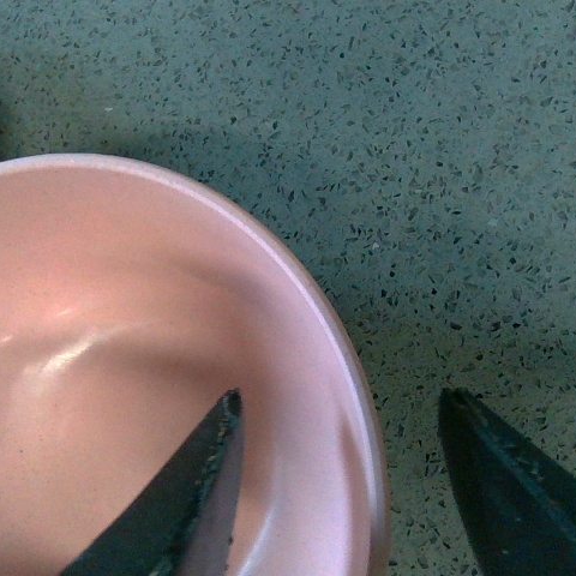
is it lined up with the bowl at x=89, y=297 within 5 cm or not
nope
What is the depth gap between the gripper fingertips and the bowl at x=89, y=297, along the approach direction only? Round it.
4 cm
